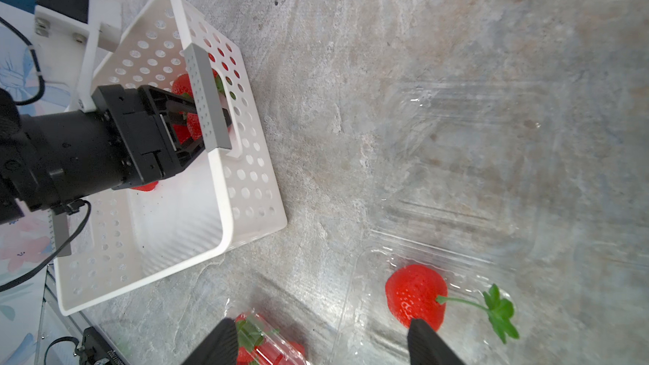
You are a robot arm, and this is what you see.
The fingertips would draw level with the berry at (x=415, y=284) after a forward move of 2.4 in.
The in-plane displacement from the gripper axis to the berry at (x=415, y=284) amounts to 2.3 in right and 1.5 in down.
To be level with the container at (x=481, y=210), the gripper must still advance 3.4 in.
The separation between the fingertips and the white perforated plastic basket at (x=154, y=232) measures 13.5 in.
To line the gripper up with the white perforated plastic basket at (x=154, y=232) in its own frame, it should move 9.5 in left and 4.5 in down.
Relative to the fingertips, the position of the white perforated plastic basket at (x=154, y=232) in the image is higher.
